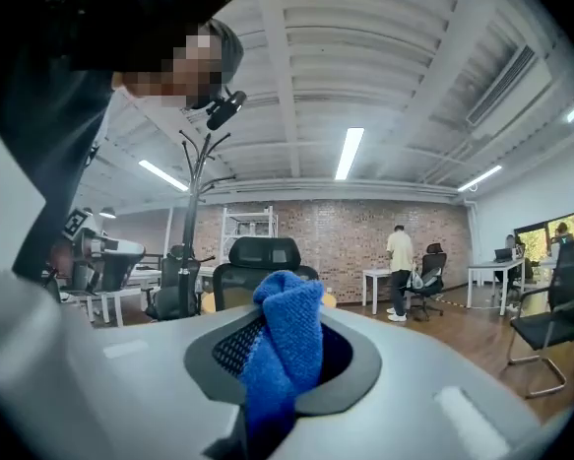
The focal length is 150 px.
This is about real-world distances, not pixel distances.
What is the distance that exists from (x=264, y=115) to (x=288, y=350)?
97.50 inches

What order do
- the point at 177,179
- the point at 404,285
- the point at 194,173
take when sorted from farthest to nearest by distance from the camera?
the point at 177,179, the point at 404,285, the point at 194,173

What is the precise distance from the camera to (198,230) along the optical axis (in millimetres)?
3498

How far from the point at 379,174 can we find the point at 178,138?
3.681 m

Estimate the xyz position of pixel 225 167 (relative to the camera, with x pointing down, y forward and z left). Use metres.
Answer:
(-1.370, 2.985, 1.348)

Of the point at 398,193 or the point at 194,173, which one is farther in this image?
the point at 398,193

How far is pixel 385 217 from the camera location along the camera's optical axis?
3.059m

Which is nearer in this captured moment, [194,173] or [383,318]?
[194,173]

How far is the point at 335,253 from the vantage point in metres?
3.030

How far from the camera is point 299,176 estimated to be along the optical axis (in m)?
3.103

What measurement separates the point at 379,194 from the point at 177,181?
4379mm

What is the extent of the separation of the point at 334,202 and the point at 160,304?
3381mm

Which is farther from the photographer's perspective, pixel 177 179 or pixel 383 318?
pixel 177 179

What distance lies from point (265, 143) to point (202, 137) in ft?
3.686

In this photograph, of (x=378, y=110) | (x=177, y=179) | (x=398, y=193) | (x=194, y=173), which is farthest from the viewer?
(x=398, y=193)

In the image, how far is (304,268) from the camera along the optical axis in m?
0.729

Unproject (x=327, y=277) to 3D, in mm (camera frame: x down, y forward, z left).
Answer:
(988, 2944, -842)

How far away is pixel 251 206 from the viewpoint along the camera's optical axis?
11.434ft

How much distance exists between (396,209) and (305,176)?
2322 mm

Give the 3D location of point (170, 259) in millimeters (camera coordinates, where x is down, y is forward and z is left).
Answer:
(390, 1637, 1531)

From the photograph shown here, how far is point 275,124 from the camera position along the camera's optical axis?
1.976 meters

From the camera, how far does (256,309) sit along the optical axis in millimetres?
82

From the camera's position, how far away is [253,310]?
0.261ft
